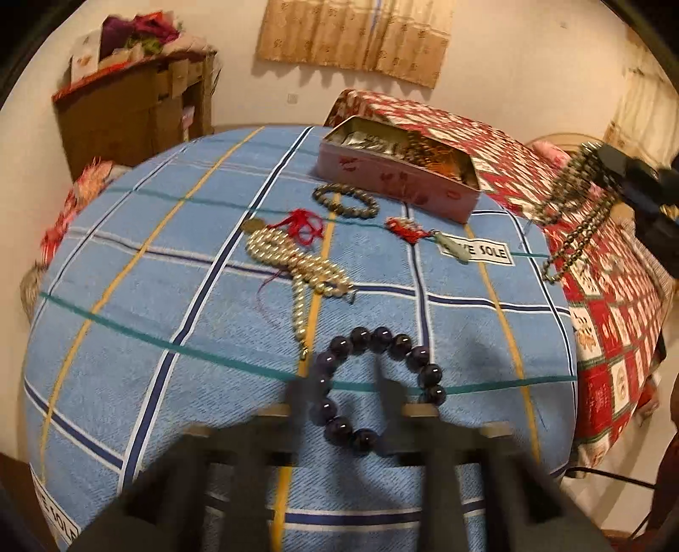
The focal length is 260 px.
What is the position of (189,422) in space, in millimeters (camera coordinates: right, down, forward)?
(-79, 66, 105)

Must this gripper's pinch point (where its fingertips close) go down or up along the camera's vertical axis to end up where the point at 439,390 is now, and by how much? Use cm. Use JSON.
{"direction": "down", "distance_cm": 2.3}

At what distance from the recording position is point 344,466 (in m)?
0.11

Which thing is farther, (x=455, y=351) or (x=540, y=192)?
(x=540, y=192)

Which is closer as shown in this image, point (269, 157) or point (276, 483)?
point (276, 483)

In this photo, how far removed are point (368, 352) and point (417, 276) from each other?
3.46 inches

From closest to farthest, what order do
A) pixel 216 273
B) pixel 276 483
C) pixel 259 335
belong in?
pixel 276 483
pixel 259 335
pixel 216 273

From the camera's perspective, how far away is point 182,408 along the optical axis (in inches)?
4.28

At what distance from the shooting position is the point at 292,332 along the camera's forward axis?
0.16 m

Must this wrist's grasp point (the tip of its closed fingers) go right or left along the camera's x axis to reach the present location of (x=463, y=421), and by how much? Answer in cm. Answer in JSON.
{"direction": "right", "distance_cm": 7.4}

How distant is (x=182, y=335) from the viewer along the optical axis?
0.447 feet

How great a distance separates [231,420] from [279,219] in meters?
0.18

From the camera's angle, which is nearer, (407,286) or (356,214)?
(407,286)

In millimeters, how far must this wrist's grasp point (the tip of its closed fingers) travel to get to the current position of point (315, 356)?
24

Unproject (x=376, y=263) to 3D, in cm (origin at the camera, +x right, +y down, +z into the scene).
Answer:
(2.8, -2.5, 21.3)

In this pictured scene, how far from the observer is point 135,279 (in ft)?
0.50

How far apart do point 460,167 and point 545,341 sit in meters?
0.30

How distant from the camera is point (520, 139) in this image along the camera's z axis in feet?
5.88

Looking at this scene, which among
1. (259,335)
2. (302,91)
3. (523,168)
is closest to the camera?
(259,335)

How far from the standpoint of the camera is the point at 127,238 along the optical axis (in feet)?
0.56

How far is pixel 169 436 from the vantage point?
9.7cm

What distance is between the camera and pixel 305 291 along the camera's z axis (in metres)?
0.18

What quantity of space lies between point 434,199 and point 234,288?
9.17 inches

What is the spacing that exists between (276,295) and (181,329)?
0.07 m

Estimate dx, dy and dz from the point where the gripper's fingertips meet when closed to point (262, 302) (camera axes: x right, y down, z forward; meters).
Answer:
(-0.053, -0.028, 0.037)

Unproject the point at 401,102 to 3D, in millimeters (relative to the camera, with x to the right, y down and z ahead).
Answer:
(273, -878, 952)

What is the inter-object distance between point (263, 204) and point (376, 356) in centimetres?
18.0
